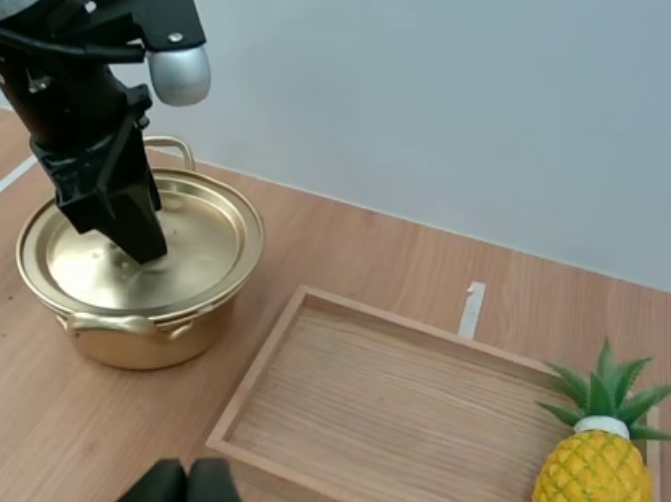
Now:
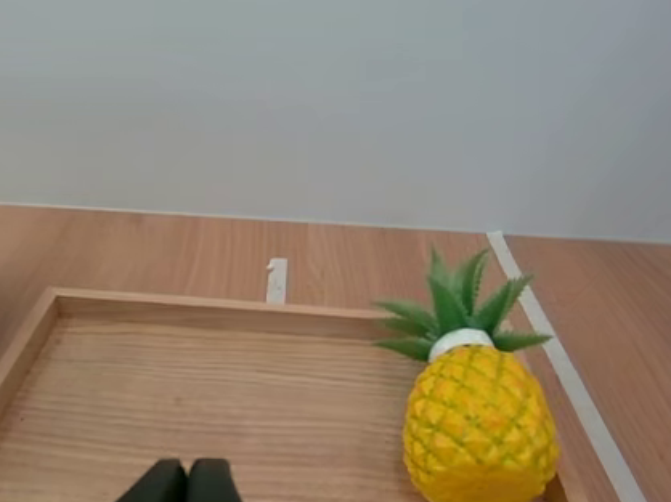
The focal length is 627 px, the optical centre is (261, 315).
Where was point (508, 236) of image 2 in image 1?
out of view
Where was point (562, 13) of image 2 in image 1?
out of view
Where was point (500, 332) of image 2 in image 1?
[638, 425]
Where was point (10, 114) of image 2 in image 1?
[288, 117]
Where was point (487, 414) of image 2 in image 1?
[598, 494]
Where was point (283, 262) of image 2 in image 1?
[482, 287]
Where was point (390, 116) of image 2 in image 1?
[614, 183]
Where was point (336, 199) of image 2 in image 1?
[543, 237]
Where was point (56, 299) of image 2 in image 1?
[305, 296]
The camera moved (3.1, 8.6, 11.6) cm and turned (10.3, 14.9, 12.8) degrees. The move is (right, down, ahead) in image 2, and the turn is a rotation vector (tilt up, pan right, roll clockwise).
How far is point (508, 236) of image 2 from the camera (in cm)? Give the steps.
Match in image 1: out of view, so can't triangulate
Depth ≈ 48.0 cm
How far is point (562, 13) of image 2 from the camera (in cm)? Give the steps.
Match in image 1: out of view, so can't triangulate
Depth ≈ 39.2 cm
